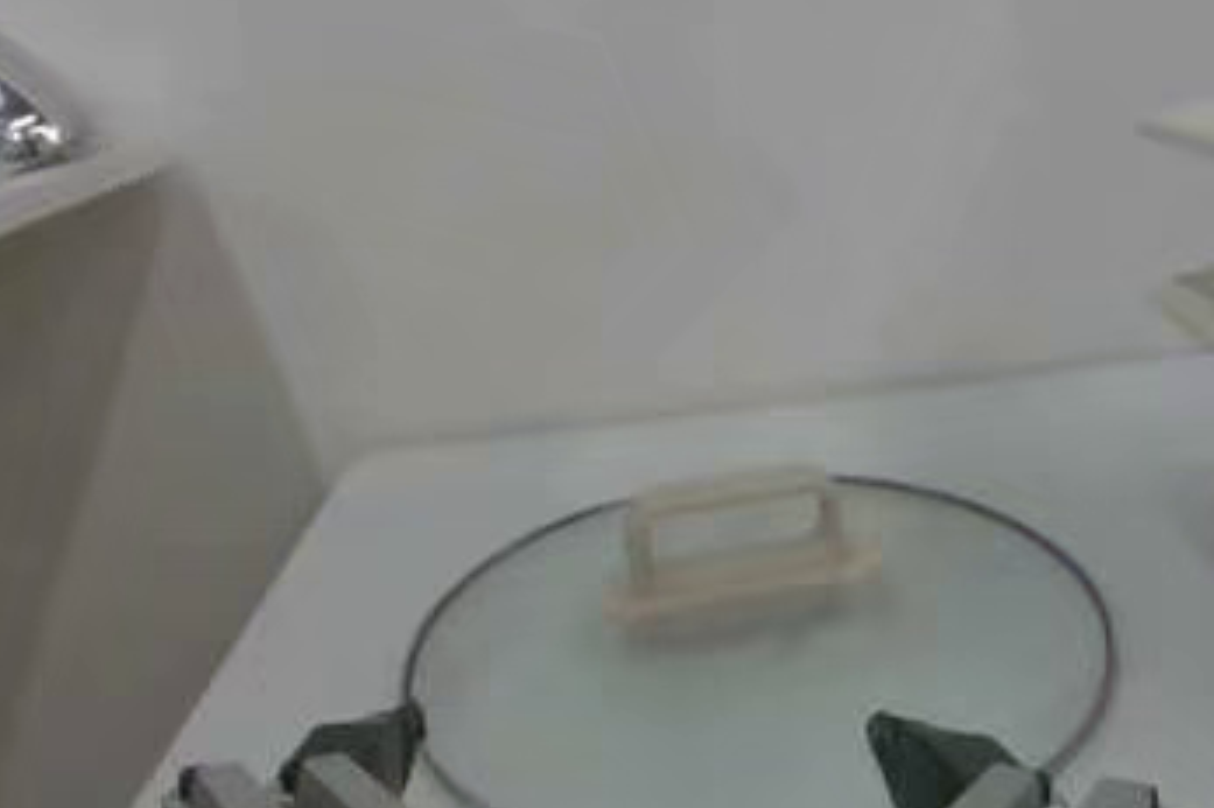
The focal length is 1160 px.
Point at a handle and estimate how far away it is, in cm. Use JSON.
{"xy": [746, 575], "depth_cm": 46.2}
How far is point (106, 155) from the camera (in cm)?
62.5
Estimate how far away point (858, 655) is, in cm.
44.1
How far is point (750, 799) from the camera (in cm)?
37.8
